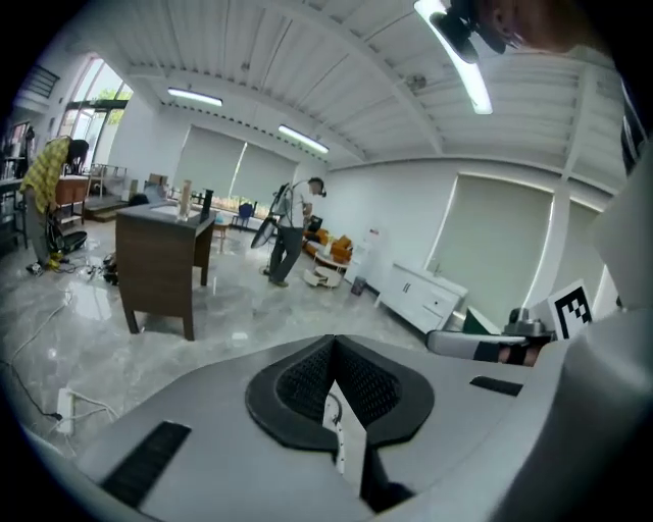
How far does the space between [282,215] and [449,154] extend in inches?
107.37

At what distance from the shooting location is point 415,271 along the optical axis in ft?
6.245

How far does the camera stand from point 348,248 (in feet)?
12.197

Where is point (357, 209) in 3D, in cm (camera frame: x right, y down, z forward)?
(60.5, -127.4, 371.0)

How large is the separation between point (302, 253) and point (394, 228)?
7.820ft

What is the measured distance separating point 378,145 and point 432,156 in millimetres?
1238

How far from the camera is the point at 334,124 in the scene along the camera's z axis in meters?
2.572

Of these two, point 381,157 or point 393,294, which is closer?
point 393,294

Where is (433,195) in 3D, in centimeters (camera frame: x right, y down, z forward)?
(173.7, -114.5, 231.3)

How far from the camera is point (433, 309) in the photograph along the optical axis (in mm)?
1656

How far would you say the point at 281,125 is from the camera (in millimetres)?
2421

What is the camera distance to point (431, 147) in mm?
2123

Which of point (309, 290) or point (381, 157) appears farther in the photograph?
point (381, 157)

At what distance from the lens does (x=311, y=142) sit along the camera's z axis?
2867 mm

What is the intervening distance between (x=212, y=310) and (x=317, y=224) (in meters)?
4.123

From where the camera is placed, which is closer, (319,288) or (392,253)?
(319,288)

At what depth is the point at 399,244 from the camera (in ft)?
8.982

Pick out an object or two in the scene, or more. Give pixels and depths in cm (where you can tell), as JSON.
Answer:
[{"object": "white cabinet", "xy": [423, 301], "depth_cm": 176.5}, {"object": "person", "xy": [291, 229], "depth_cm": 176.1}, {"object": "brown desk", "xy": [158, 256]}]
